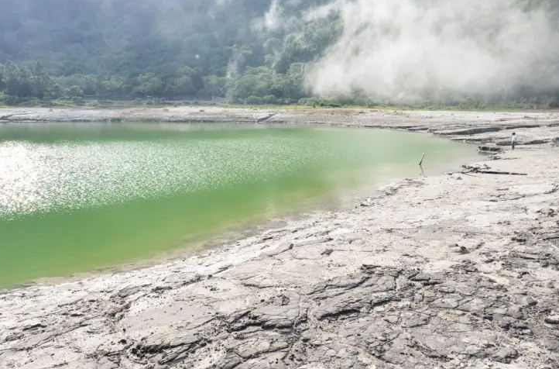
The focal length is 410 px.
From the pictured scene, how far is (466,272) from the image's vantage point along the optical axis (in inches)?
424

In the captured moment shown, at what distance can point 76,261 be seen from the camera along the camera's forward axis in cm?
1512

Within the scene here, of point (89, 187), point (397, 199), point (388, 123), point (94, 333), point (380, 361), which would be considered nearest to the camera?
point (380, 361)

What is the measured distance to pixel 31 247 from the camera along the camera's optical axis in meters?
16.4

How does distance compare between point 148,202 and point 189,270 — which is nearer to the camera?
point 189,270

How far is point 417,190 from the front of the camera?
22388mm

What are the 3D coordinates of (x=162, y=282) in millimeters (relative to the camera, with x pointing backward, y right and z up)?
(-11567, -3260, -2738)

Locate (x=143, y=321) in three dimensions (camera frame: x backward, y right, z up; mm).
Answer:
(-9271, -3044, -3059)

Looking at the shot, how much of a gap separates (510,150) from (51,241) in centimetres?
3670

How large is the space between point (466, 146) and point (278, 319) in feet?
134

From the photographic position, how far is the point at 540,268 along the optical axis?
10844mm

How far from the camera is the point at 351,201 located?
22.4 metres

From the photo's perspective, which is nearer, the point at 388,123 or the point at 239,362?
the point at 239,362

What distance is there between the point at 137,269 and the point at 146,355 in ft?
21.6

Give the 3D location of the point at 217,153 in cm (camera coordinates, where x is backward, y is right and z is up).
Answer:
(-4169, -623, 317)

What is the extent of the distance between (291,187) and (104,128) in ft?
200

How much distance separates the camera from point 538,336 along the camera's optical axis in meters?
8.13

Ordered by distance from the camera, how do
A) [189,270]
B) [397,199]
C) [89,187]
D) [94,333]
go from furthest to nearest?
[89,187] > [397,199] > [189,270] > [94,333]

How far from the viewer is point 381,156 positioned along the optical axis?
38.0 m

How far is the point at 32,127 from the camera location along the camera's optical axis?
7828 cm

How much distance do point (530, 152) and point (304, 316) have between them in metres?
32.2

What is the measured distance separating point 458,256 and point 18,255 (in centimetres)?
1554

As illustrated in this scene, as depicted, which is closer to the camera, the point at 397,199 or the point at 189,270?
the point at 189,270
